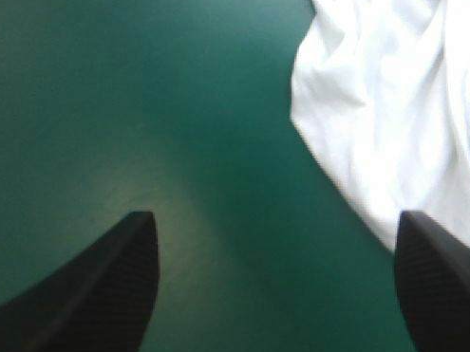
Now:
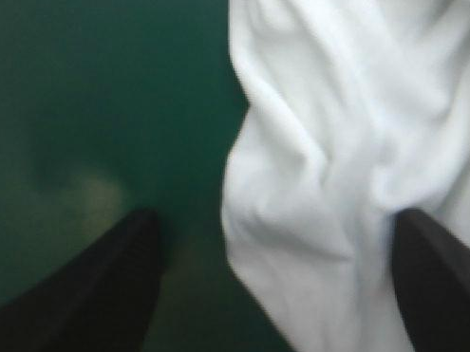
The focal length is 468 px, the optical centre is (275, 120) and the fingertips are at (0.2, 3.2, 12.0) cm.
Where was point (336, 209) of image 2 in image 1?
[360, 67]
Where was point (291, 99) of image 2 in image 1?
[339, 3]
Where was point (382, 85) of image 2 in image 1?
[394, 0]
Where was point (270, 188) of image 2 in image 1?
[323, 57]
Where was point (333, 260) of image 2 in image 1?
[357, 105]
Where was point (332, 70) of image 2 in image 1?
out of view
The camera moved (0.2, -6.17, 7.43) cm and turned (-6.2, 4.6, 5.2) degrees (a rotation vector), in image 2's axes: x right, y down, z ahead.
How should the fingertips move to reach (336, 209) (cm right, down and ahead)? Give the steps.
Match in image 1: (360, 67)
Lens distortion: small
Corrected for the turn = (360, 67) rotated by (6.2, -4.6, -5.2) degrees = (315, 10)
Parallax in y = 10 - 209 = -199 px
Pixels from centre = 10 - 120 = -110 px
Depth = (focal length · move down - pixels from centre · move ahead) / parallax = (468 · (-6.17) - (-110) · 7.43) / (-199) = (-2887.56 - (-817.3)) / (-199) = -2070.26 / (-199) = 10.4 cm
Right of the camera = (x - centre x) · depth / focal length = (336 - 275) · 10.4 / 468 = 1.4 cm
Down from the camera = (y - centre y) · depth / focal length = (209 - 120) · 10.4 / 468 = 2.0 cm
Offset = (right, down, depth) - fingertips = (1.4, 2.0, 10.4) - (0.2, 3.2, 12.0) = (1.2, -1.2, -1.6) cm
Would closing now pinch that exact spot? maybe
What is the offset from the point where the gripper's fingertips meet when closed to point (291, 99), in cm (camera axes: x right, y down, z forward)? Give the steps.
Match in image 1: (339, 3)
Lens distortion: small
Corrected for the turn = (339, 3) rotated by (6.2, -4.6, -5.2) degrees = (289, -55)
Parallax in y = -55 - 99 = -154 px
Pixels from centre = -55 - 120 = -175 px
Depth = (focal length · move down - pixels from centre · move ahead) / parallax = (468 · (-6.17) - (-175) · 7.43) / (-154) = (-2887.56 - (-1300.25)) / (-154) = -1587.31 / (-154) = 10.3 cm
Right of the camera = (x - centre x) · depth / focal length = (291 - 275) · 10.3 / 468 = 0.4 cm
Down from the camera = (y - centre y) · depth / focal length = (99 - 120) · 10.3 / 468 = -0.5 cm
Offset = (right, down, depth) - fingertips = (0.4, -0.5, 10.3) - (0.2, 3.2, 12.0) = (0.2, -3.7, -1.7) cm
Would closing now pinch that exact spot? no
